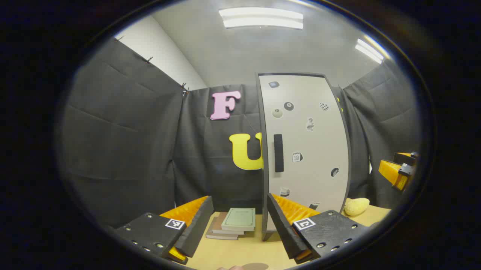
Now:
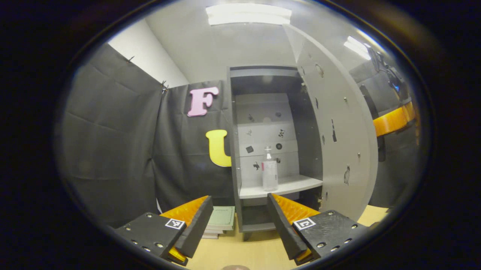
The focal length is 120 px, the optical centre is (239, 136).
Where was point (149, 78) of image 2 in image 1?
[169, 79]
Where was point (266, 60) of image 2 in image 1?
[284, 64]
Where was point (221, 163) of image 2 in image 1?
[244, 167]
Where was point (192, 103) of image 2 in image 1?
[215, 106]
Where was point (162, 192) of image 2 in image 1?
[181, 194]
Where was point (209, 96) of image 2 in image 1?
[231, 100]
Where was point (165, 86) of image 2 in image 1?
[185, 89]
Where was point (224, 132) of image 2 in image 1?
[248, 136]
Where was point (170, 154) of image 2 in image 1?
[192, 156]
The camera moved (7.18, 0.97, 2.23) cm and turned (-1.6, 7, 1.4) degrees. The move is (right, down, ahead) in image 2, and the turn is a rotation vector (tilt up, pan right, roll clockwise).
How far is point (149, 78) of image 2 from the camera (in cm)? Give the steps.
In image 1: (169, 79)
Lens distortion: too large to triangulate
Depth ~ 82.8 cm
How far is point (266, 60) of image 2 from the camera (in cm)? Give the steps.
In image 1: (284, 64)
Lens distortion: too large to triangulate
Depth ~ 193.1 cm
